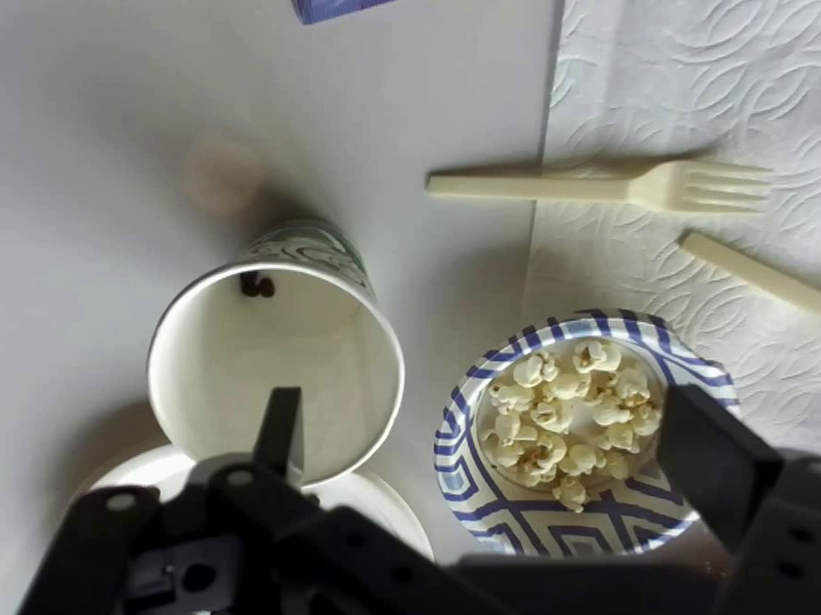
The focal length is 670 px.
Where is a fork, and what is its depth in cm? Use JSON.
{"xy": [592, 186], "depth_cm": 29.7}
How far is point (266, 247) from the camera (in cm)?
26.5
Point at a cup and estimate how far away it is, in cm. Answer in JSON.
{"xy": [283, 354], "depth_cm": 32.3}
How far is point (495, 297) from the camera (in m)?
0.331
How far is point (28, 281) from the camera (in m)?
0.333
